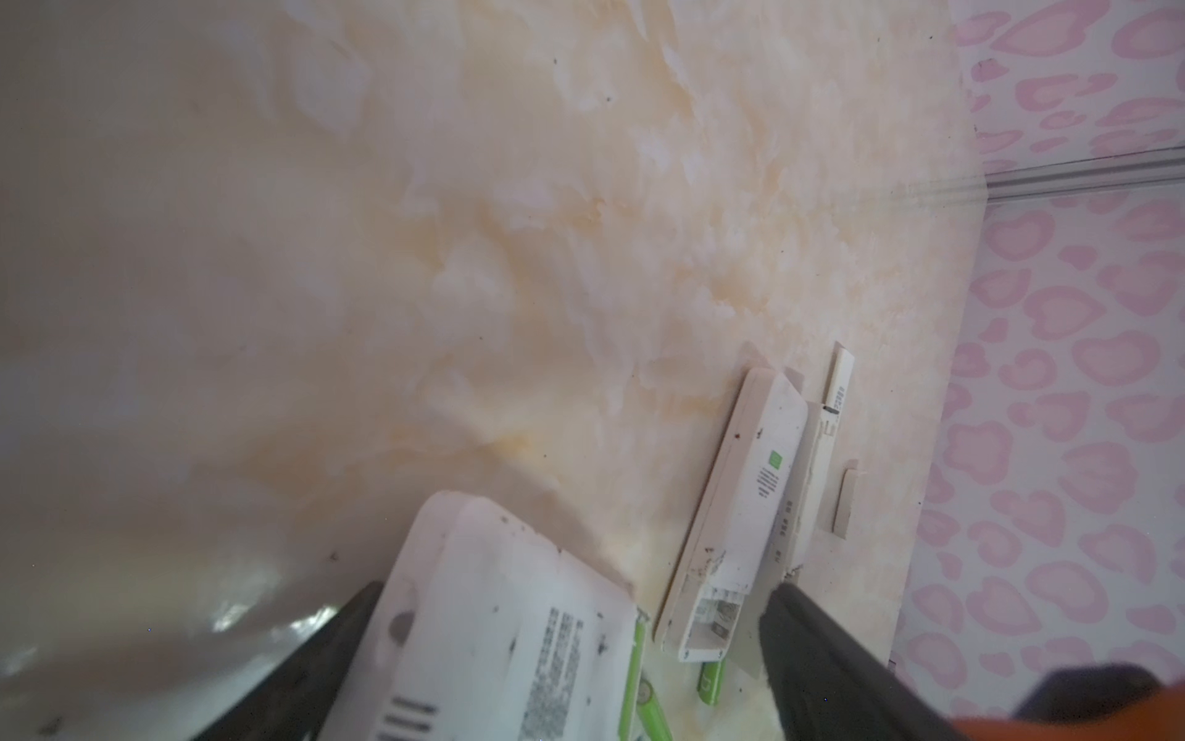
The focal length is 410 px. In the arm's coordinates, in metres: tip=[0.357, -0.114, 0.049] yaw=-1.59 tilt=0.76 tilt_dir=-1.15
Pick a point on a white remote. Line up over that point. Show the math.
White remote: pixel (499, 609)
Spot straight below the gripper: (553, 592)
Gap right in the picture: about -0.015 m
Gap up in the picture: about 0.005 m (measured in the arm's xy plane; from this camera angle, the point appears below the landing spot)
Picture right, in the arm's axes = (cos(yaw), sin(yaw)) = (cos(-1.59), sin(-1.59)) = (-0.019, -1.000)
Picture up, in the arm's axes = (-sin(yaw), cos(yaw)) = (1.000, -0.019)
Move = gap right * picture right + gap up * picture up = -0.015 * (-0.019, -1.000) + 0.005 * (1.000, -0.019) = (0.005, 0.015) m
Target = tip + move = (0.357, -0.114) + (0.005, 0.015) = (0.362, -0.099) m
Length of the move = sqrt(0.005^2 + 0.015^2) = 0.016 m
Lined up before the move (within 0.02 m)? 0.016 < 0.02, so yes
